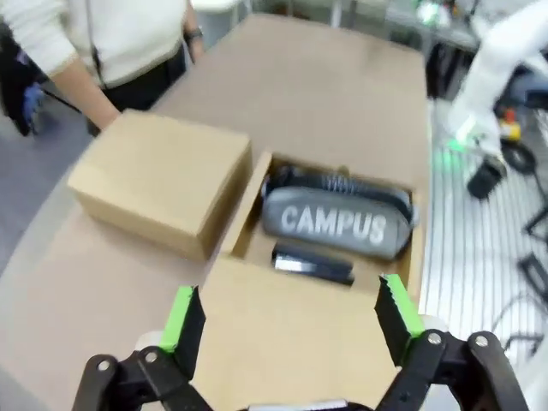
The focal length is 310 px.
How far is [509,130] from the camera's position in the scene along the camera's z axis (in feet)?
2.557

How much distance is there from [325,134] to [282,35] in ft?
1.547

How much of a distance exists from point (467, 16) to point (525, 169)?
1614 mm

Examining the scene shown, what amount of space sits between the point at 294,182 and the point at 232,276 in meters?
0.150

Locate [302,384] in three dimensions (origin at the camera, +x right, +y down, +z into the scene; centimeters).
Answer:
(2.9, 17.4, 27.6)

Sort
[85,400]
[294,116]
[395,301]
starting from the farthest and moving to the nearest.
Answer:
1. [294,116]
2. [395,301]
3. [85,400]

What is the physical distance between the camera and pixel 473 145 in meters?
0.786

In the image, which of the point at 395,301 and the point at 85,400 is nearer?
the point at 85,400

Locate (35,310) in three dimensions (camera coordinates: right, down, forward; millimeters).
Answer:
(-383, 161, 375)

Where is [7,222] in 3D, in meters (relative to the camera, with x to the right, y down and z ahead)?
(-1.620, 0.074, 1.384)

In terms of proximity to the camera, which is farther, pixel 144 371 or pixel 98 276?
pixel 98 276

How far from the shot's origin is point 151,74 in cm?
69.2

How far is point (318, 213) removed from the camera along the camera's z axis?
0.428 metres

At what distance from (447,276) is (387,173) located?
268mm

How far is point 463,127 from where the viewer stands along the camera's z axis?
30.32 inches

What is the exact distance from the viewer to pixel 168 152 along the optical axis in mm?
438

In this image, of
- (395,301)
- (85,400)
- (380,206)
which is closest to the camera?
(85,400)

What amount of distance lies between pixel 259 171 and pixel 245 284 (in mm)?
169

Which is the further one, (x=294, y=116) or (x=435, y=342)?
(x=294, y=116)

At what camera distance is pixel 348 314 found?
32.0 centimetres

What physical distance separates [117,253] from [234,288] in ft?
0.742

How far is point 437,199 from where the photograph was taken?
699 millimetres

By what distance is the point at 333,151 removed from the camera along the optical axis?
57.4cm
